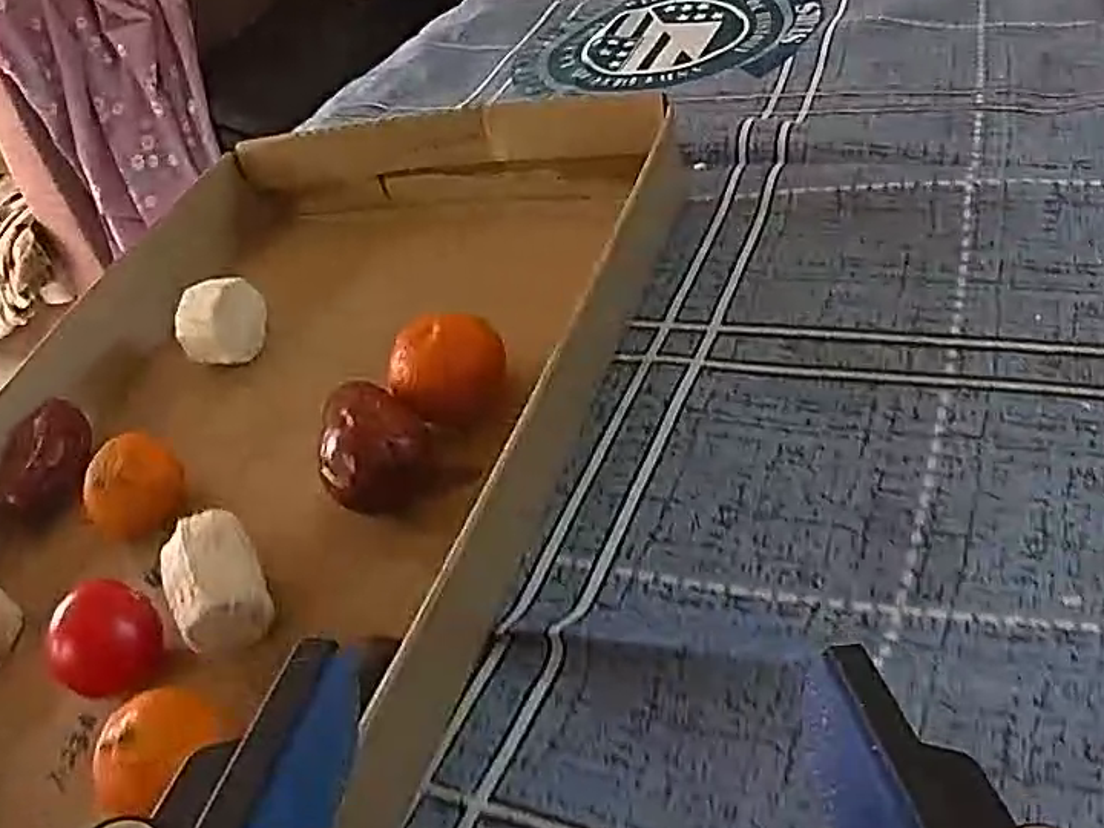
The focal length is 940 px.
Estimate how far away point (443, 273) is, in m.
0.33
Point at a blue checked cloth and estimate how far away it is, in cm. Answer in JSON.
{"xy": [936, 391], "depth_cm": 23.1}
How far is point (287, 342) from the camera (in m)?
0.32
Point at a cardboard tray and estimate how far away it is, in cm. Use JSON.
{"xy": [526, 218], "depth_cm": 33.6}
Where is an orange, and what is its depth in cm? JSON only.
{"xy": [450, 358], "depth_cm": 25.4}
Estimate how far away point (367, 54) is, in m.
1.47
